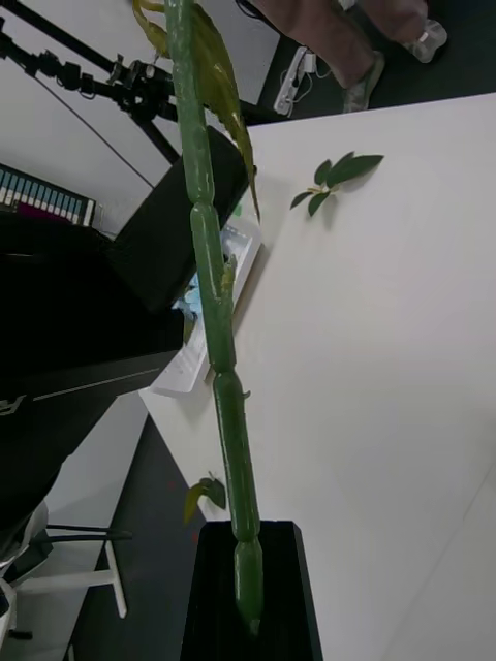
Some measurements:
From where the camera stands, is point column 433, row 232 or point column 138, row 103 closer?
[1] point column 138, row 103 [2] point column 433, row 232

2

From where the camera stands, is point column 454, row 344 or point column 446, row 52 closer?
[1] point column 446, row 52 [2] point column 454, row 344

2

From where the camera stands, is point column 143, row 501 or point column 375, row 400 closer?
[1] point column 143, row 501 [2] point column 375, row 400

2

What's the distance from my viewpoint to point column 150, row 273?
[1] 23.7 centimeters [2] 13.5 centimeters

2

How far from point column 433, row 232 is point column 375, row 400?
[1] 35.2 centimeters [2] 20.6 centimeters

2

